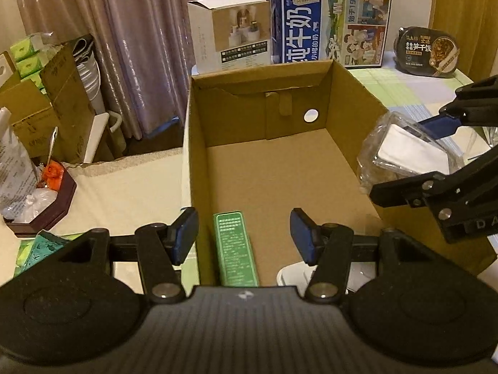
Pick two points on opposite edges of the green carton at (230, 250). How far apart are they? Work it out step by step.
Physical size ≈ 3.2 cm
Opposite edges: (217, 253), (252, 247)
Apparent size = √((252 - 217)² + (253 - 247)²) = 36 px
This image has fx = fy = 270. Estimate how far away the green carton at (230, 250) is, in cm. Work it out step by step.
Distance from the camera = focal length · physical size / apparent size = 270 · 3.2 / 36 = 24.0 cm
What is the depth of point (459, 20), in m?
0.643
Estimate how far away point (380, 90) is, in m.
0.538
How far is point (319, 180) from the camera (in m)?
0.366
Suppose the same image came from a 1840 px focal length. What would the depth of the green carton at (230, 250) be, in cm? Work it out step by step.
Distance from the camera = focal length · physical size / apparent size = 1840 · 3.2 / 36 = 163.6 cm
